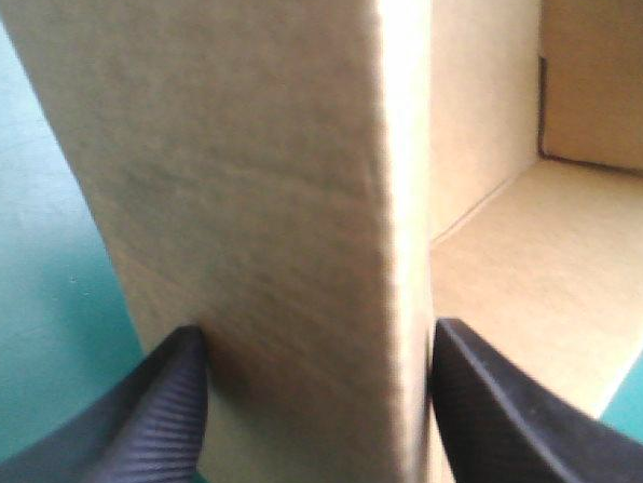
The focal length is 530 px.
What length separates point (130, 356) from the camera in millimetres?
338

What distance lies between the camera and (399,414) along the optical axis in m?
0.088

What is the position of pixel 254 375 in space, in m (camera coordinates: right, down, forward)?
(-0.014, 0.029, 0.116)

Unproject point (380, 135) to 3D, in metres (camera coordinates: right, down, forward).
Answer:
(0.007, -0.012, 0.062)

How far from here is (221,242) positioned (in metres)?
0.097

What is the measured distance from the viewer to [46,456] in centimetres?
7.0

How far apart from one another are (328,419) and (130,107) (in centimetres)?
6.9

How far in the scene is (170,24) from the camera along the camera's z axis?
0.253ft

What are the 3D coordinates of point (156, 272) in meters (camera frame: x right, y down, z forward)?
(-0.040, 0.008, 0.129)

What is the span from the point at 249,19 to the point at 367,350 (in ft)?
0.164

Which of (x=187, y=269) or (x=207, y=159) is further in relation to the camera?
(x=187, y=269)

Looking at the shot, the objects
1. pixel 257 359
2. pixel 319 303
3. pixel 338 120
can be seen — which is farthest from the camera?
pixel 257 359

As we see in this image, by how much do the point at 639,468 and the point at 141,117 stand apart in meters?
0.091

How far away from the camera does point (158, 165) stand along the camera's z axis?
101 millimetres

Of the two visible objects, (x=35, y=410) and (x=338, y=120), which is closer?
(x=338, y=120)

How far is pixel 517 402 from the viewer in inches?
3.28

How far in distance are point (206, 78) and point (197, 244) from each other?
0.038 metres

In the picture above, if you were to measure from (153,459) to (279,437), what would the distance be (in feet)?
0.140

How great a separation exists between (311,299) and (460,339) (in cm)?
3.5

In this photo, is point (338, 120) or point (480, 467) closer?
point (338, 120)

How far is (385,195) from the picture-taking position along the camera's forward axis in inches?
2.62

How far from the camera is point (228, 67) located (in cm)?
7.3

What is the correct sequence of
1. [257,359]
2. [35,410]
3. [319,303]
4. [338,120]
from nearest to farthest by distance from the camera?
[338,120] → [319,303] → [257,359] → [35,410]
